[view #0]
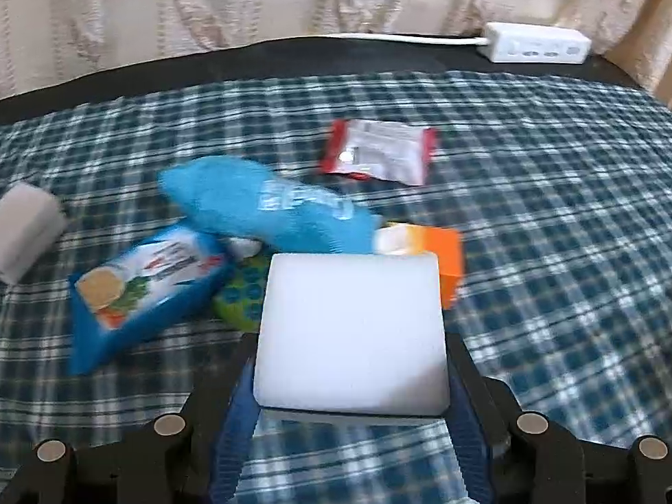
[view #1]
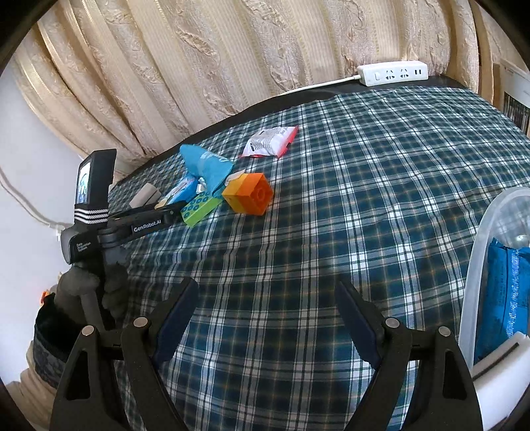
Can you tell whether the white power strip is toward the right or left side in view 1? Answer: Right
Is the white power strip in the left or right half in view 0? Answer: Right
